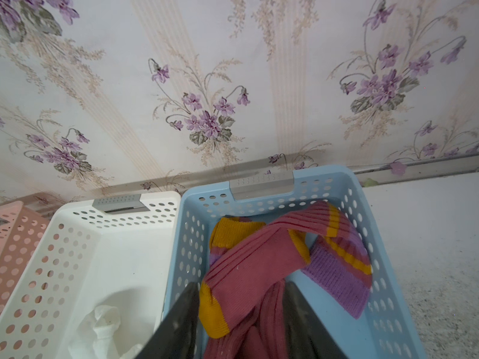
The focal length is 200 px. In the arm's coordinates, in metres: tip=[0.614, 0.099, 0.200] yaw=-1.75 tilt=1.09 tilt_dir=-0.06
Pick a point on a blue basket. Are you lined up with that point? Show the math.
Blue basket: at (382, 334)
Spot straight below the gripper: (270, 314)
Error right in the image ≈ 0.104 m
Error up in the image ≈ -0.016 m
Image right, in the arm's axes = (cos(yaw), sin(yaw)) = (cos(-1.75), sin(-1.75)) = (-0.178, -0.984)
Image up, in the arm's axes = (-sin(yaw), cos(yaw)) = (0.984, -0.178)
Move = error right · image right + error up · image up = 0.104 · (-0.178, -0.984) + (-0.016) · (0.984, -0.178) = (-0.034, -0.099) m
Goal = tip + move = (0.614, 0.099) + (-0.034, -0.099) = (0.580, 0.000) m
Distance to move = √((-0.034)² + (-0.099)²) = 0.105 m
Lined up (within 0.02 m)? 0.105 ≥ 0.02, so no
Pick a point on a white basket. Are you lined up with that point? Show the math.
White basket: at (102, 257)
Spot straight below the gripper: (270, 314)
Error right in the image ≈ -0.278 m
Error up in the image ≈ 0.078 m
Image right, in the arm's axes = (cos(yaw), sin(yaw)) = (cos(-1.75), sin(-1.75)) = (-0.178, -0.984)
Image up, in the arm's axes = (-sin(yaw), cos(yaw)) = (0.984, -0.178)
Move = error right · image right + error up · image up = -0.278 · (-0.178, -0.984) + 0.078 · (0.984, -0.178) = (0.126, 0.260) m
Goal = tip + move = (0.614, 0.099) + (0.126, 0.260) = (0.740, 0.359) m
Distance to move = √(0.126² + 0.260²) = 0.289 m
Lined up (within 0.02 m)? 0.289 ≥ 0.02, so no
